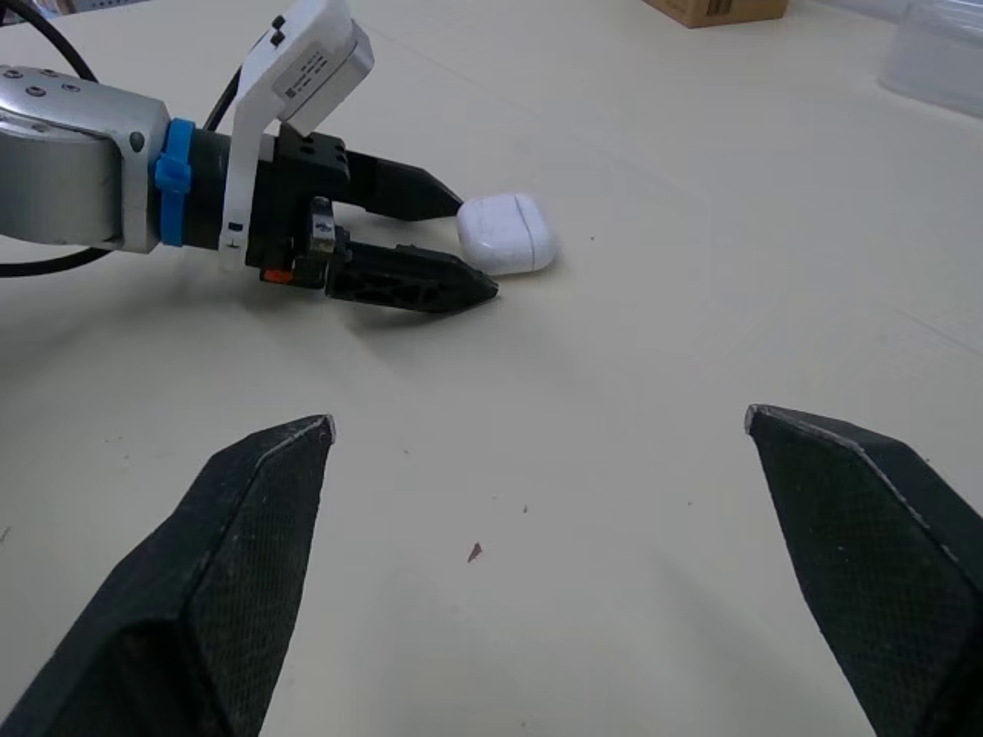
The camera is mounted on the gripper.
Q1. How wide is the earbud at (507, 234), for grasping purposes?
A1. About 4.3 cm.

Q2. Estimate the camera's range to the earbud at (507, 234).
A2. About 28.8 cm.

